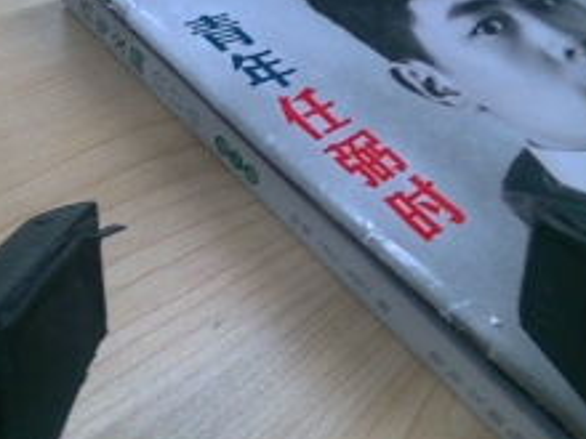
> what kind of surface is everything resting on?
it's a light wooden surface, like a table or desk top.
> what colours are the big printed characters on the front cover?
the first two characters are dark teal and the other three are red.
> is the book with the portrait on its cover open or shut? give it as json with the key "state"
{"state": "shut"}
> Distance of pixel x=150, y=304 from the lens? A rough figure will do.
~16 cm
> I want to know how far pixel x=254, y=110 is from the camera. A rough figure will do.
~15 cm
